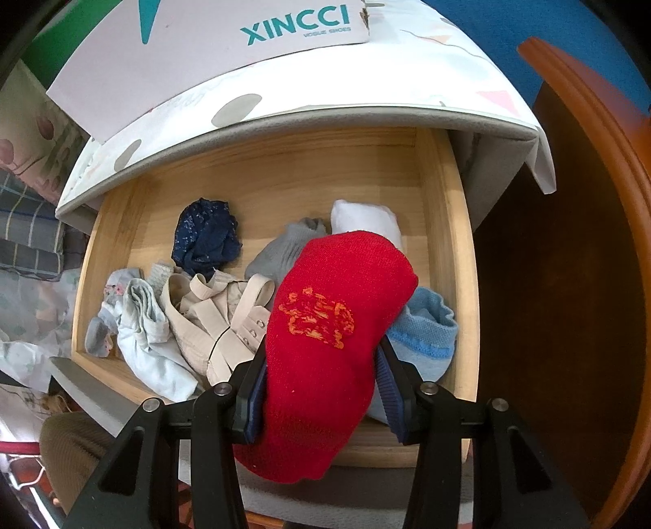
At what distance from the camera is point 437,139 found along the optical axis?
16.1cm

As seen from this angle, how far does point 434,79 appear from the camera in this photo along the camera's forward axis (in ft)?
0.316

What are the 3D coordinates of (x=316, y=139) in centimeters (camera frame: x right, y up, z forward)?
(-1.0, 15.4, 25.3)

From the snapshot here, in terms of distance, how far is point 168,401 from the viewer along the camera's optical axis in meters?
0.155

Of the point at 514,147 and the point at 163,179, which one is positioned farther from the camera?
the point at 163,179

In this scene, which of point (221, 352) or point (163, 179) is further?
point (163, 179)

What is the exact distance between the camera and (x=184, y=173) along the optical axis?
0.997ft

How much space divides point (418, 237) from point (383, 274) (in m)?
0.124

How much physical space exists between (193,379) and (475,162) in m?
0.262

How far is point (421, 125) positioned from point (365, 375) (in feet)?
0.387

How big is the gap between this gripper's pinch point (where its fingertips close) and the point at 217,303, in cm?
9.7

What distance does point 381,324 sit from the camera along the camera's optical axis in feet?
0.361

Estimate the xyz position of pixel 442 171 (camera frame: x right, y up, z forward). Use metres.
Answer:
(0.084, 0.075, 0.154)

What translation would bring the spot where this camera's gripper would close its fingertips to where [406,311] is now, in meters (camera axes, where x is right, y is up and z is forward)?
(0.044, 0.017, 0.005)

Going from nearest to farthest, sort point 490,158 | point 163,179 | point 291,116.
point 291,116 < point 490,158 < point 163,179

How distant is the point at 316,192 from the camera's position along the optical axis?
249 millimetres

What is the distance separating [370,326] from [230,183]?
257 mm

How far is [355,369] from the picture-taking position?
9.5 centimetres

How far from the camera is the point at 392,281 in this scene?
115 millimetres

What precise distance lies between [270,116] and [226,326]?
14.1 cm

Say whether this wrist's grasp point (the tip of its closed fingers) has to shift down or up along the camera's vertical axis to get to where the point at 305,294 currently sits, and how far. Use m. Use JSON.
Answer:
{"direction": "up", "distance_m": 0.029}

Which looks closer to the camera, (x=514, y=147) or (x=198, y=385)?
(x=514, y=147)

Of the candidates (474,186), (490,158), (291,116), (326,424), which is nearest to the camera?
(326,424)

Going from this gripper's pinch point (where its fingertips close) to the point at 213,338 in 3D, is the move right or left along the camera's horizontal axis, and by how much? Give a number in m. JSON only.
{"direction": "left", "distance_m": 0.081}

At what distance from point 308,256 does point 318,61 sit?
0.127m

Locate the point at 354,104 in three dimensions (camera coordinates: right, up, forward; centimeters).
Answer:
(1.4, 8.1, 9.8)

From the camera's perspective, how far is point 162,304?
16.7 cm
